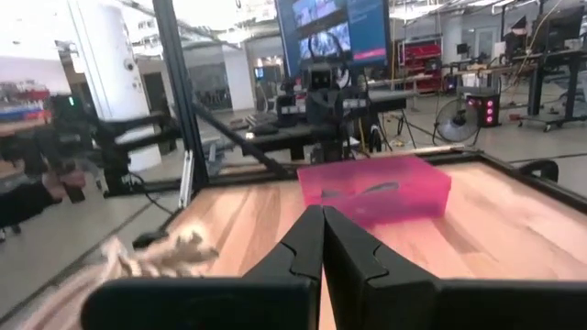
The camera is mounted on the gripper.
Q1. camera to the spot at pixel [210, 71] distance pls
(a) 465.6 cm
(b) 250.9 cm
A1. a

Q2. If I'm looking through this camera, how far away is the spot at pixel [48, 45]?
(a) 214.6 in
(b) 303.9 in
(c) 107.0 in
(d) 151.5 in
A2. d

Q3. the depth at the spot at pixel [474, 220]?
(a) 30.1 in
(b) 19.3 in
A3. b

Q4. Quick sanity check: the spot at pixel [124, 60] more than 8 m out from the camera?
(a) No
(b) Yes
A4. a

